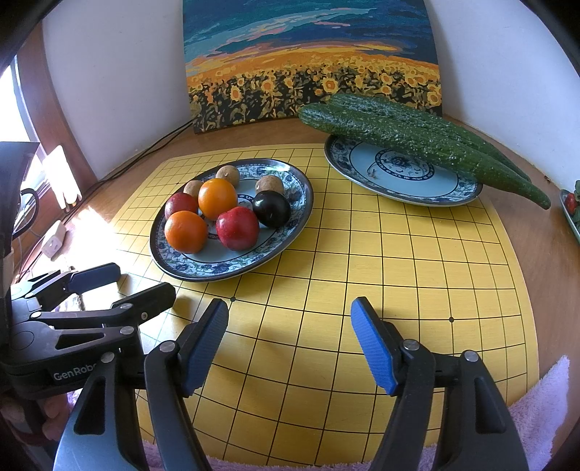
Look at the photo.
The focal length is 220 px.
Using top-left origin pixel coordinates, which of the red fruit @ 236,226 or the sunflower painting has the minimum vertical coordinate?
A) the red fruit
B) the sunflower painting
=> B) the sunflower painting
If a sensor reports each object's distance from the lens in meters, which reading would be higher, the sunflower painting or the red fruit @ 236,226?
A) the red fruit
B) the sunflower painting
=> B) the sunflower painting
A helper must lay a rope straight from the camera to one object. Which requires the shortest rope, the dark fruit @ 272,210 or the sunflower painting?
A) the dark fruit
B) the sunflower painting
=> A) the dark fruit
